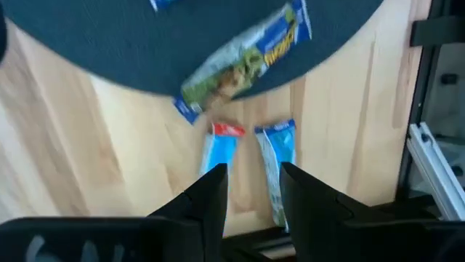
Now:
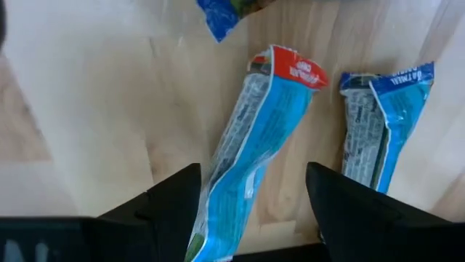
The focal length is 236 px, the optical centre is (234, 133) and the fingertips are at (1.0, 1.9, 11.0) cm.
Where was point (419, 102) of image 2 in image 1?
[289, 136]
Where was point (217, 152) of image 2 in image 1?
[200, 169]
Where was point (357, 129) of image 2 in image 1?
[265, 152]
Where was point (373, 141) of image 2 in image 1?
[271, 158]
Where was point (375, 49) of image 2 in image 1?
[267, 114]
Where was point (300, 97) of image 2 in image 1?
[230, 141]
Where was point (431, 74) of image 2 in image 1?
[293, 124]
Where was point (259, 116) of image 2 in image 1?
[211, 152]
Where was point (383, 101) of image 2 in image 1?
[270, 138]
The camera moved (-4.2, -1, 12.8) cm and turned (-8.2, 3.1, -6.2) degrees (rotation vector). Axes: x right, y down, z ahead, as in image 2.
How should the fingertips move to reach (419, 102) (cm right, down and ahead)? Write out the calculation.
Same point in image 1: (289, 136)
Lens distortion: small
Without the rotation = (289, 136) rotated by (8.2, -3.1, 6.2) degrees = (277, 108)
Shift in x = 277 - 419 = -142 px
Pixels from centre = 277 - 234 = 43 px
Depth = (focal length * move right - pixels from centre * move ahead) / shift = (236 * (-4.2) - 43 * 12.8) / (-142) = (-991.2 - 550.4) / (-142) = -1541.6 / (-142) = 10.9 cm
Right of the camera = (x - centre x) * depth / focal length = (419 - 234) * 10.9 / 236 = 8.5 cm
Down from the camera = (y - centre y) * depth / focal length = (102 - 133) * 10.9 / 236 = -1.4 cm
From the fingertips = (right, down, depth) - fingertips = (8.5, -1.4, 10.9) - (1.0, 1.9, 11.0) = (7.5, -3.3, -0.1) cm
If I closed now, would that point be between the fingertips? no
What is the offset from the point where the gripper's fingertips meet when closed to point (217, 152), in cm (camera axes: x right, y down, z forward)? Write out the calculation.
Same point in image 1: (200, 169)
Lens distortion: small
Without the rotation = (200, 169) rotated by (8.2, -3.1, 6.2) degrees = (185, 131)
Shift in x = 185 - 217 = -32 px
Pixels from centre = 185 - 234 = -49 px
Depth = (focal length * move right - pixels from centre * move ahead) / shift = (236 * (-4.2) - (-49) * 12.8) / (-32) = (-991.2 - (-627.2)) / (-32) = -364 / (-32) = 11.4 cm
Right of the camera = (x - centre x) * depth / focal length = (217 - 234) * 11.4 / 236 = -0.8 cm
Down from the camera = (y - centre y) * depth / focal length = (152 - 133) * 11.4 / 236 = 0.9 cm
From the fingertips = (right, down, depth) - fingertips = (-0.8, 0.9, 11.4) - (1.0, 1.9, 11.0) = (-1.8, -1.0, 0.4) cm
If I closed now, would that point be between the fingertips? maybe
